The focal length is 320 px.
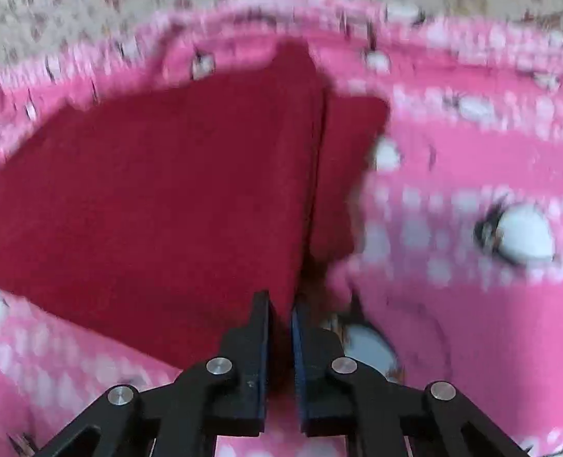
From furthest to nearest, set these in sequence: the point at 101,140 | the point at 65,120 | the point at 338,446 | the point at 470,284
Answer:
1. the point at 65,120
2. the point at 101,140
3. the point at 470,284
4. the point at 338,446

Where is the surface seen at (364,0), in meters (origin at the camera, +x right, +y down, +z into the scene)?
(0.081, -0.215, 0.238)

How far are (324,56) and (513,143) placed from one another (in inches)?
7.36

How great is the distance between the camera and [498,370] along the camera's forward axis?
105 millimetres

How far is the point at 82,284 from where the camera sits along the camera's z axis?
0.162 metres

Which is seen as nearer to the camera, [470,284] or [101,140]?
[470,284]

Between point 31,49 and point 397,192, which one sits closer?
point 397,192

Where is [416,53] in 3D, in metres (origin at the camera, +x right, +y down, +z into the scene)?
(0.130, -0.166, 0.251)

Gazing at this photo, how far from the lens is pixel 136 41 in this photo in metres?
0.299

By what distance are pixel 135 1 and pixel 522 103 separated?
46.5 centimetres

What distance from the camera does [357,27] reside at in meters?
0.251

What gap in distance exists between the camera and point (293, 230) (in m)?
0.143

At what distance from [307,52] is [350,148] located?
14.9 cm

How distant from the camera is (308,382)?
0.242 feet

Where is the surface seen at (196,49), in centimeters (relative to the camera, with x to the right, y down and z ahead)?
(-9.5, -20.3, 31.0)

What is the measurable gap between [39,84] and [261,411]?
0.590 metres

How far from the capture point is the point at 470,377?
107mm

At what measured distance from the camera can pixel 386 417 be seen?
0.058 m

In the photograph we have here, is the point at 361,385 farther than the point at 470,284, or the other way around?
the point at 470,284

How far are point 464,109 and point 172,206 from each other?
237 mm

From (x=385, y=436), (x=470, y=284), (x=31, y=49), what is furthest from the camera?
(x=31, y=49)

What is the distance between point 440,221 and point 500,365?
0.083m

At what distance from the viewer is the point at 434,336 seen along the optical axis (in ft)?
0.401
